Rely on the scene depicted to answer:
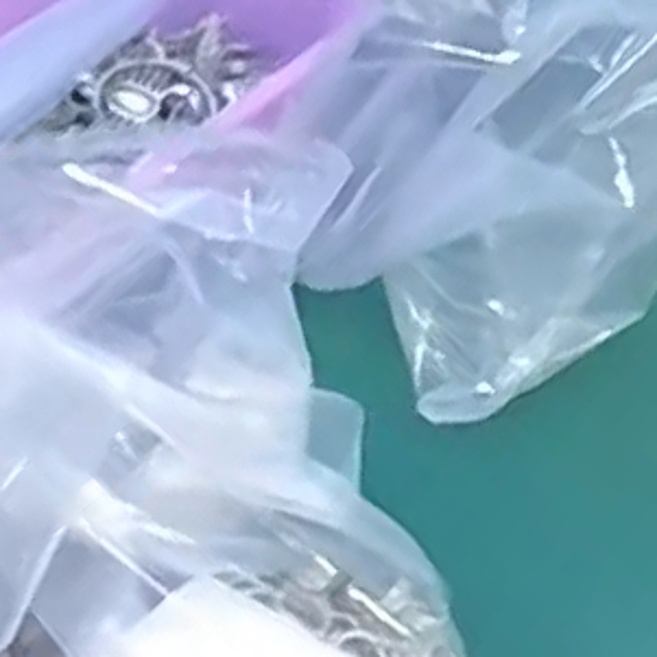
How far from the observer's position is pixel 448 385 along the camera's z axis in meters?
0.514

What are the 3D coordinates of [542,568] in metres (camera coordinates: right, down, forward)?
(0.080, 0.089, 0.457)

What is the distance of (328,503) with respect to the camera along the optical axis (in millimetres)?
405

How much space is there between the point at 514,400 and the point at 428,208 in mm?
87

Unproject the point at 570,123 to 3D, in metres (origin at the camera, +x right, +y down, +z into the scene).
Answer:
(0.091, -0.077, 0.446)

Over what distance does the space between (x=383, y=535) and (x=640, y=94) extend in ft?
0.599

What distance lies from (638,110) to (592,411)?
0.130 meters

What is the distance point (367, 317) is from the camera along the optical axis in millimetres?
534

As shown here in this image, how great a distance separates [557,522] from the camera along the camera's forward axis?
1.533 ft

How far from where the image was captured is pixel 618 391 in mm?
495

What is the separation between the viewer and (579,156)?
1.451 feet

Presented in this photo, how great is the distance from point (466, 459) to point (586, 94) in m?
0.151

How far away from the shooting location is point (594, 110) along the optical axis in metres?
0.438

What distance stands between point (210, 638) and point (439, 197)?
19.5 cm

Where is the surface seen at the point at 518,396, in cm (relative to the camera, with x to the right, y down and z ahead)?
(7.9, 2.8, 50.2)

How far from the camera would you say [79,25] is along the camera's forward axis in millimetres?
687

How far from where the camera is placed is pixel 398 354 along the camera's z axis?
523 millimetres
